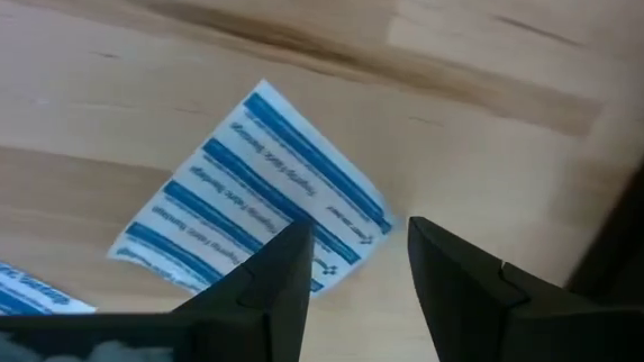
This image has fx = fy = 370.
Depth-wise, the spot at x=130, y=97 or the spot at x=33, y=352: which comes first?
Answer: spot at x=33, y=352
What is the depth value of the strip near x=256, y=188? [mm]
Answer: 103
If you stretched a string from the strip near x=256, y=188 straight to the spot at x=456, y=310, how long would it be? [mm]
Answer: 59
what depth is the spot at x=456, y=310 at
[mm]
Answer: 81
the camera and the spot at x=514, y=48 less than 60 millimetres apart?
Answer: no
